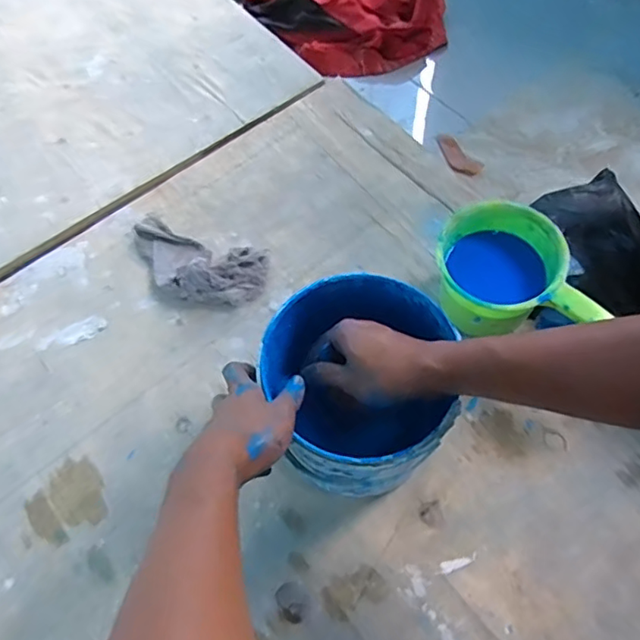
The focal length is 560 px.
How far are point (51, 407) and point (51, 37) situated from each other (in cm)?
63.2

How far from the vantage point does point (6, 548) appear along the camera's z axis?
1.974ft

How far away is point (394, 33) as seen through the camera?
98.3 centimetres

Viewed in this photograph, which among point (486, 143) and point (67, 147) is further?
point (486, 143)

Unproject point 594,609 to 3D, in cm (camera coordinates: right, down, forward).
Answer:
(27.6, 29.0, 56.5)

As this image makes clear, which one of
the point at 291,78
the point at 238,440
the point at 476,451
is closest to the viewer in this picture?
the point at 238,440

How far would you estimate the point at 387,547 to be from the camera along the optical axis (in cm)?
59.4

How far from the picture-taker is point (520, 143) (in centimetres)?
90.4

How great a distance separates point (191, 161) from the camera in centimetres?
81.1

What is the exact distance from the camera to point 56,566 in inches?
23.36

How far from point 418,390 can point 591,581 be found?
0.319 metres

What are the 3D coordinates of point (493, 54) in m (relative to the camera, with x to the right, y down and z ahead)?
(0.307, -0.470, 0.997)

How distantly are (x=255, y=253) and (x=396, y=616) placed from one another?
0.448 m

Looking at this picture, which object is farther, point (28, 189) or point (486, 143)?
point (486, 143)

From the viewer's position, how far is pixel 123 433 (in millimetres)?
652

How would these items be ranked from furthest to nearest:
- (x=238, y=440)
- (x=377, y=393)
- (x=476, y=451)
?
(x=476, y=451)
(x=377, y=393)
(x=238, y=440)

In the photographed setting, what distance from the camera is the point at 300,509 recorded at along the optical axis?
613mm

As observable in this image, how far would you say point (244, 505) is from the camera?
611mm

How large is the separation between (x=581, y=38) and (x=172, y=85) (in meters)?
0.714

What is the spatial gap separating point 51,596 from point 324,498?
298mm

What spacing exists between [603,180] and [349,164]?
1.157 feet

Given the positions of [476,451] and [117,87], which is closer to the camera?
[476,451]

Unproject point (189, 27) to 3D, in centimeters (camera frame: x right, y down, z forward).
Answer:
(-21.4, -47.8, 92.2)
